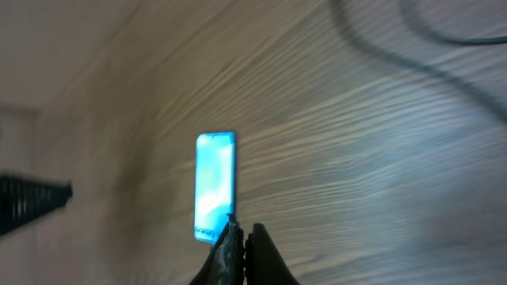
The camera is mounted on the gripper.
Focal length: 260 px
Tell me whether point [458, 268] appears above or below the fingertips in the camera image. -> Below.
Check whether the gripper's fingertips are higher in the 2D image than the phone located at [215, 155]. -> No.
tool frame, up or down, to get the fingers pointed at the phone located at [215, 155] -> Down.
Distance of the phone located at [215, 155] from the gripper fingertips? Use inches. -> 11.2 inches.
